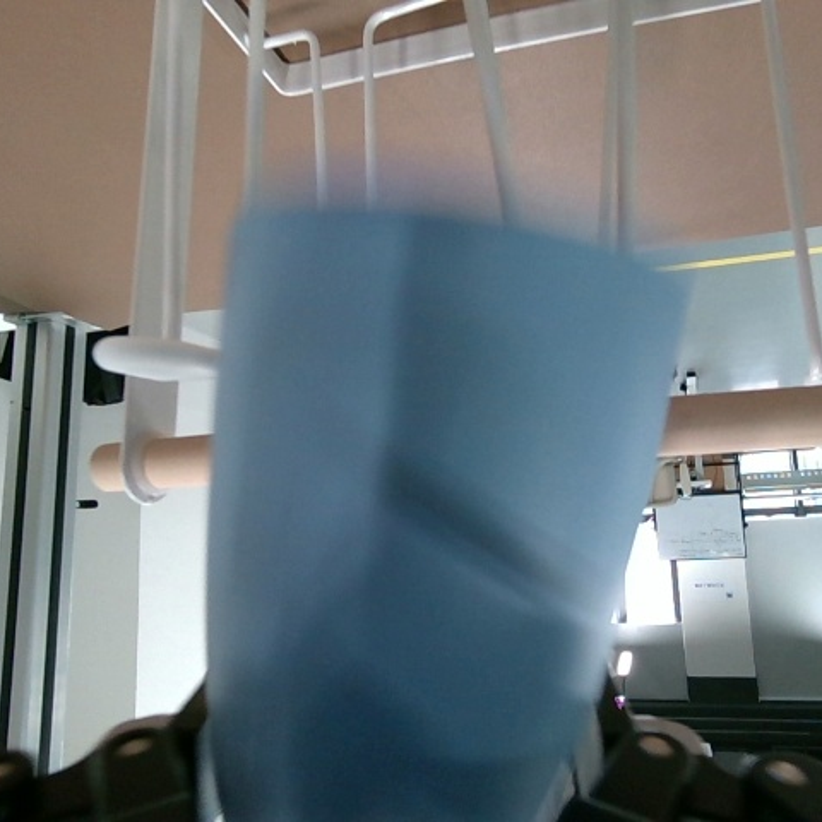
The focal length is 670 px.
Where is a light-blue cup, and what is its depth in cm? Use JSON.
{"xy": [444, 386], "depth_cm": 7.8}
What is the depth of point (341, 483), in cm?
8.1
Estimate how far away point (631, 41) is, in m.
0.25
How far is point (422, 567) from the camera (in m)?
0.08
